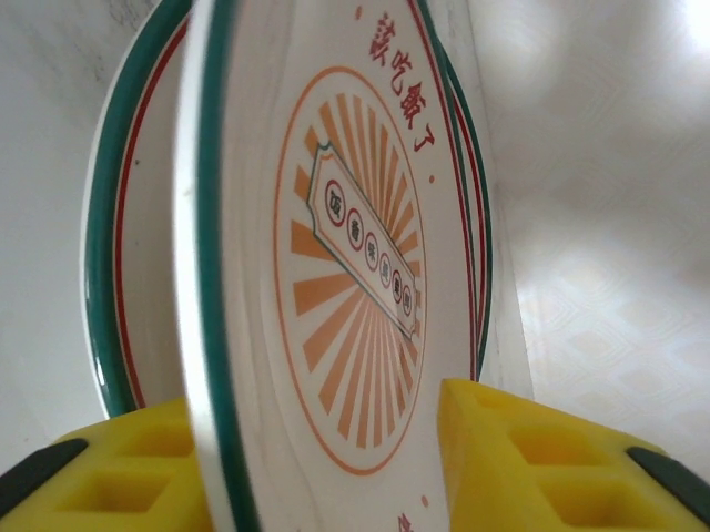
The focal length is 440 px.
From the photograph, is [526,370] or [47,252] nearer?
[47,252]

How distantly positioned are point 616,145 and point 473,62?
0.104 meters

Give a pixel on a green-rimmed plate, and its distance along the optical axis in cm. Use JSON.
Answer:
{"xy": [133, 222], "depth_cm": 8.3}

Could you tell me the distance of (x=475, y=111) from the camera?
0.284 metres

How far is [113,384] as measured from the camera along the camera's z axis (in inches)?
3.07

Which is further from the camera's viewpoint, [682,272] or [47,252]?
[682,272]

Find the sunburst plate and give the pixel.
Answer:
(355,222)

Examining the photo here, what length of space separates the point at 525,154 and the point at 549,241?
0.222ft

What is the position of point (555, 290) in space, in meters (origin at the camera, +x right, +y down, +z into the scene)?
(0.158, 0.021, 0.338)

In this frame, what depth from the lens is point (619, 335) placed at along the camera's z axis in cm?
32.7

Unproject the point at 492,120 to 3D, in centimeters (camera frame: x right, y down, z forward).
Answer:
(9.6, -10.0, 30.0)

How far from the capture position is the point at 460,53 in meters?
0.265

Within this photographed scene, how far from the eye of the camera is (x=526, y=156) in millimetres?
300

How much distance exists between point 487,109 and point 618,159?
8.9 cm

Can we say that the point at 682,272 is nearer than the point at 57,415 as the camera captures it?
No

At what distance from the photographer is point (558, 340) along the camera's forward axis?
35.8 cm

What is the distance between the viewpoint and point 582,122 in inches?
10.71

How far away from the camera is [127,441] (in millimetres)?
66
